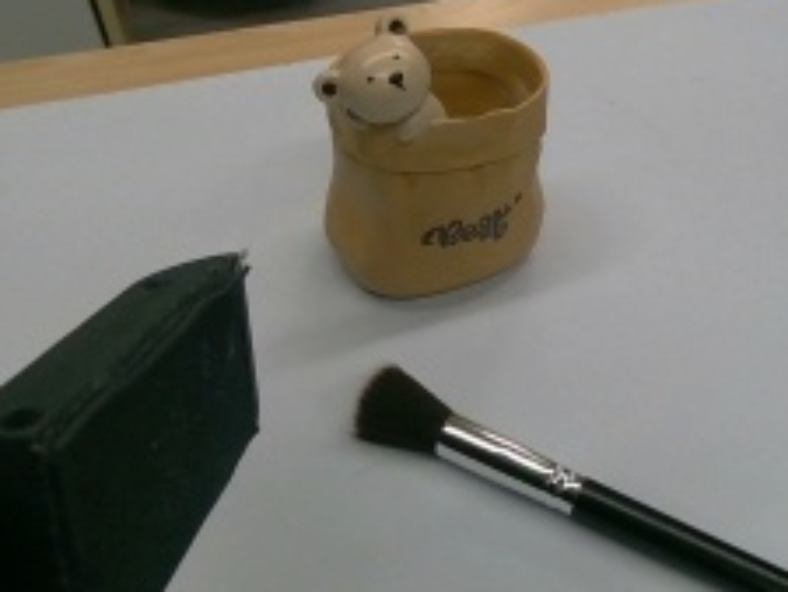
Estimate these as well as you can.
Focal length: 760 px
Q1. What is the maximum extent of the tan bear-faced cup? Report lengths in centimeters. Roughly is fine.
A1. 10

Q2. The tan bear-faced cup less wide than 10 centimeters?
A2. Yes.

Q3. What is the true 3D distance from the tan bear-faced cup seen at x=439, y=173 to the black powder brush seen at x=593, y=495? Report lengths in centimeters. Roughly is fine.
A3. 11

